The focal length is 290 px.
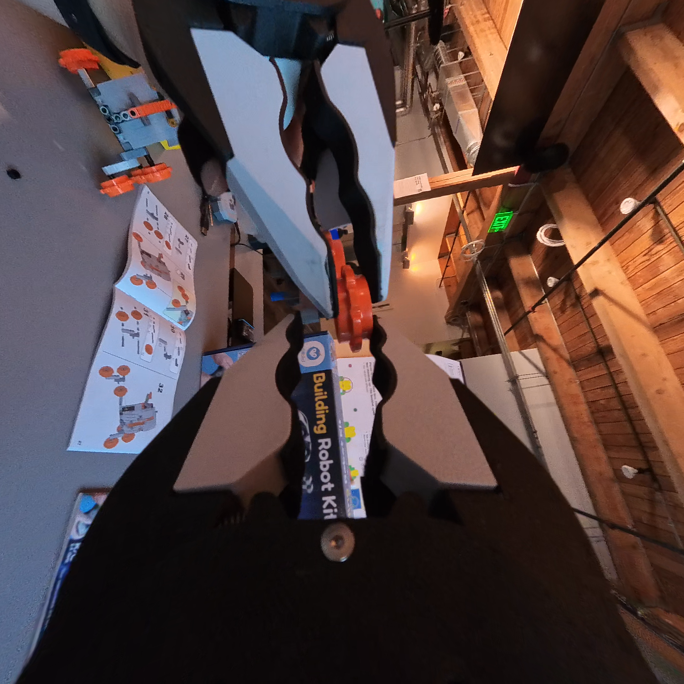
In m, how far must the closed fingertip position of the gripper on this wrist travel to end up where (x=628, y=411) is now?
4.201

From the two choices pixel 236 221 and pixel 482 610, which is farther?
pixel 236 221

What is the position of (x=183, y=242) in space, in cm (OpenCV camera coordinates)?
(-27.0, -17.0, 48.7)

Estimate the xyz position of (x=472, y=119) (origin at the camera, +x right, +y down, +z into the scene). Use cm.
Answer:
(181.4, -308.3, 397.7)

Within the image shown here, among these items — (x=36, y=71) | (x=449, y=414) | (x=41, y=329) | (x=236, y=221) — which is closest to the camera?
(x=449, y=414)

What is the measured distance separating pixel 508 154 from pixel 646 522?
4.135 metres

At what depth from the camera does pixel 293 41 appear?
0.377ft

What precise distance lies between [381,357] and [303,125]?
0.394 feet

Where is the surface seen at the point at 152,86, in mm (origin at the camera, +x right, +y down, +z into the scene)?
(-199, -269, 302)

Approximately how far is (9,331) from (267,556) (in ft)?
1.078

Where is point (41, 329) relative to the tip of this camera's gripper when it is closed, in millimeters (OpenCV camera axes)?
(-272, 2, 108)

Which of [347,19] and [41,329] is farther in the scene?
[41,329]

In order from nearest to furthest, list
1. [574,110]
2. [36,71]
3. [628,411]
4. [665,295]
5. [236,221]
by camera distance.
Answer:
1. [36,71]
2. [236,221]
3. [665,295]
4. [574,110]
5. [628,411]

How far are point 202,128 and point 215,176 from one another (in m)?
0.025

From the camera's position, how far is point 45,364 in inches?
10.24

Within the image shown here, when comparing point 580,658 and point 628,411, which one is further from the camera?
point 628,411

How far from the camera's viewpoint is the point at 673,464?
2.302 metres

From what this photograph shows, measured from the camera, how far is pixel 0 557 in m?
0.212

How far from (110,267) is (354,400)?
0.417 metres

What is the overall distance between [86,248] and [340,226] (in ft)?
1.079

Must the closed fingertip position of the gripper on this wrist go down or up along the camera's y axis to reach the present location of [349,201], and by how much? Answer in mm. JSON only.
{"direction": "up", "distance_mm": 47}

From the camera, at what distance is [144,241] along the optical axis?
1.291 feet

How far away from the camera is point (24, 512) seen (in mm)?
229

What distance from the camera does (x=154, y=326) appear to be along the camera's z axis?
1.268 ft

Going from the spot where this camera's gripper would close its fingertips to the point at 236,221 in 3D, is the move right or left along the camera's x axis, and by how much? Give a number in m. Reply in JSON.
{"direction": "left", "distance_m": 0.253}

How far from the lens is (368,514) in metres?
0.442

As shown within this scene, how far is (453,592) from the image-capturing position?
0.044m
